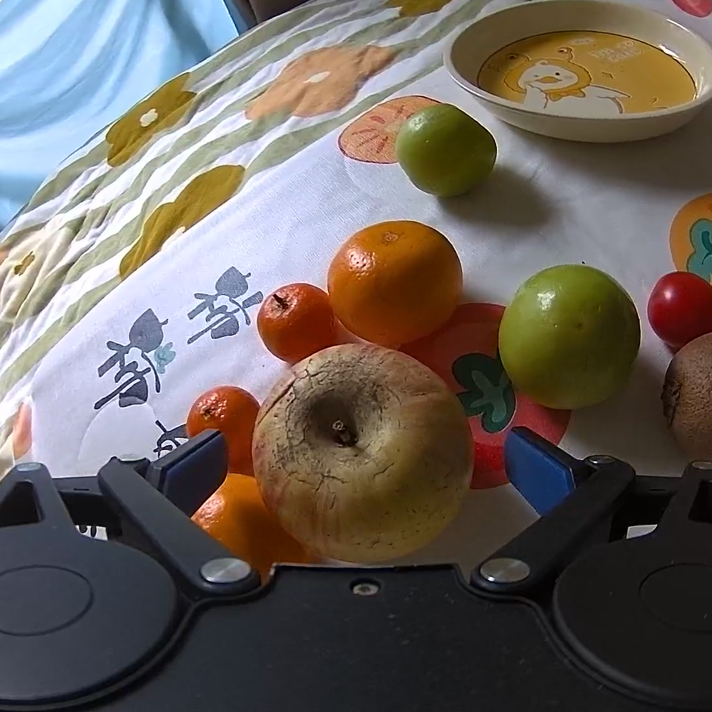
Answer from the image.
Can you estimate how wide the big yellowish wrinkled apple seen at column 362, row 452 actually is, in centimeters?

6.8

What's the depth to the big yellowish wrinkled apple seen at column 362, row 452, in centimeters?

13.1

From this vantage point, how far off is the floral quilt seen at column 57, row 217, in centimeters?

88.2

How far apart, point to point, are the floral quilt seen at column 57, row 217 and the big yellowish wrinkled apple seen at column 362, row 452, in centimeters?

106.0

